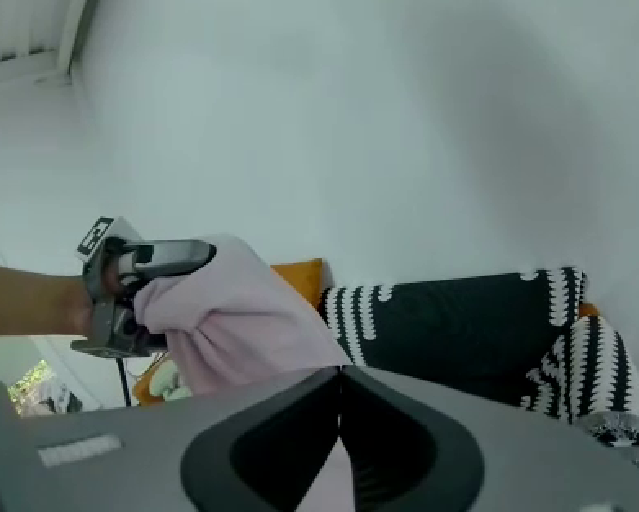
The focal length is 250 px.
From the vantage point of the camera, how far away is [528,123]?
391 millimetres

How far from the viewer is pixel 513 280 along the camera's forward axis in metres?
0.528

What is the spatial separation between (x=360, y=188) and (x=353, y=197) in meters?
0.034

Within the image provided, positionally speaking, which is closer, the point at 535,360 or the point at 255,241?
the point at 535,360

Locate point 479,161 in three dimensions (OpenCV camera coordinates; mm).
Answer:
(375, -225, 491)

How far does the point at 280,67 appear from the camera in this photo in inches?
25.16

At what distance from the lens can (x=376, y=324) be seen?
0.789 m

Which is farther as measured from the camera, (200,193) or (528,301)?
(200,193)

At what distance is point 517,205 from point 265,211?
82.2cm

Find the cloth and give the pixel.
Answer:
(241,319)

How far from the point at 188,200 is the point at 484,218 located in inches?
50.27

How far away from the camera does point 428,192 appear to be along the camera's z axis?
59.4cm

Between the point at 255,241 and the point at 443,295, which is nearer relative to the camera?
the point at 443,295

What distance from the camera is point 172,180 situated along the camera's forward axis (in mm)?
1198

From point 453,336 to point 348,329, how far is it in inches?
14.15

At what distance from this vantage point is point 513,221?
19.72 inches

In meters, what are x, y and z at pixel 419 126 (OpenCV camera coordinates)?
(0.240, -0.318, 0.533)

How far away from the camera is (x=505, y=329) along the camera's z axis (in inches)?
21.35
